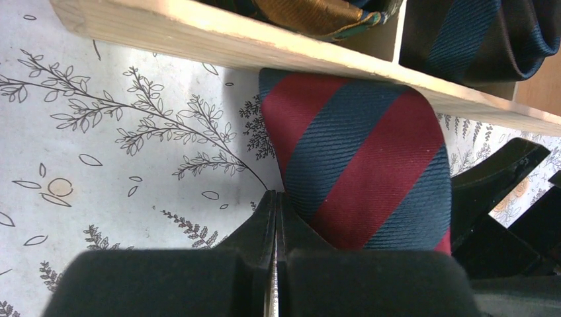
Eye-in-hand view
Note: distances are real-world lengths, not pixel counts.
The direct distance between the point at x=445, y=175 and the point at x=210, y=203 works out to 102 millimeters.
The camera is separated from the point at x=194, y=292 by 31 millimeters.
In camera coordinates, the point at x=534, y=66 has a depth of 126 millimeters.
